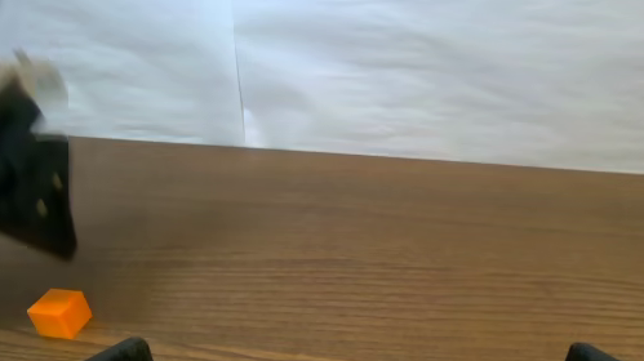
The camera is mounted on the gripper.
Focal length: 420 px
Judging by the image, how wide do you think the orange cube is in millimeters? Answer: 42 millimetres
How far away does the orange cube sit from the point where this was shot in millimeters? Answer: 311 millimetres
